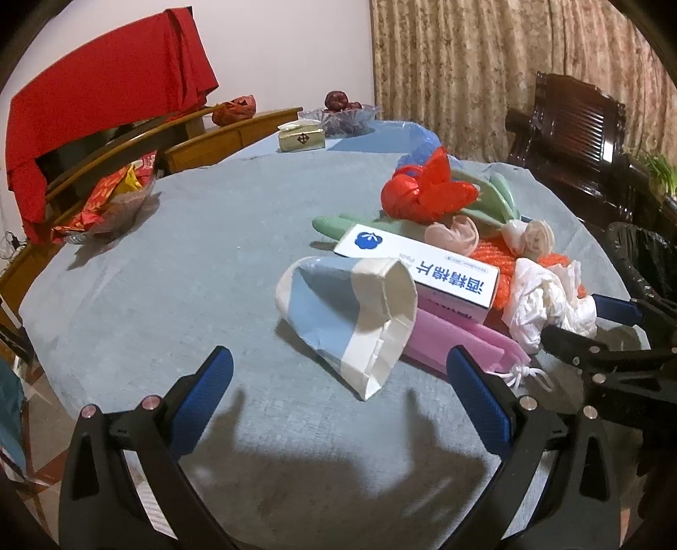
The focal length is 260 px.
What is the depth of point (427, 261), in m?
0.15
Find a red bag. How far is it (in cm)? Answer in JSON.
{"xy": [423, 191], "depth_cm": 18.7}
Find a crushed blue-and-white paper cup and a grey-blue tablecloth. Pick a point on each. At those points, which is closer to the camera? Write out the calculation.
Crushed blue-and-white paper cup: at (351, 313), depth ≈ 14.4 cm
Grey-blue tablecloth: at (191, 262), depth ≈ 27.3 cm
Compare the depths: 14.4 < 27.3
Closer: crushed blue-and-white paper cup
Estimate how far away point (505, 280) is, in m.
0.17
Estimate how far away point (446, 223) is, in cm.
19.7
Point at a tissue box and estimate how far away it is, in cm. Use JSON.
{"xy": [301, 138], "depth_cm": 58.3}
